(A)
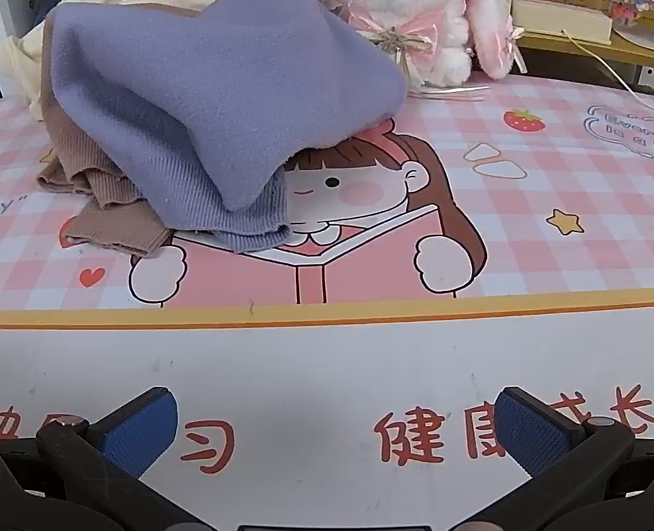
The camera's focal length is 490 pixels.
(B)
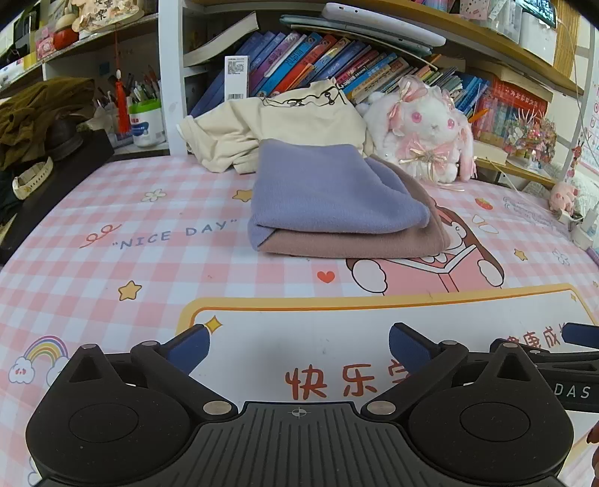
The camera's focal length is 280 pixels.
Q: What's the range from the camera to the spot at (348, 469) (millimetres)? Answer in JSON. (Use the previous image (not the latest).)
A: {"result_mm": 189}
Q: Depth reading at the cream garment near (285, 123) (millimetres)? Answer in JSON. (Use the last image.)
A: {"result_mm": 439}
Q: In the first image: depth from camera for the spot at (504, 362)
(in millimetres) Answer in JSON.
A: {"result_mm": 223}
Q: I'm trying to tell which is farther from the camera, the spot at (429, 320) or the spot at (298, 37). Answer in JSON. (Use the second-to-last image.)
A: {"result": "spot at (298, 37)"}
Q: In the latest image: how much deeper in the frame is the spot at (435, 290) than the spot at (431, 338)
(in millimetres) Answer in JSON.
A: {"result_mm": 42}
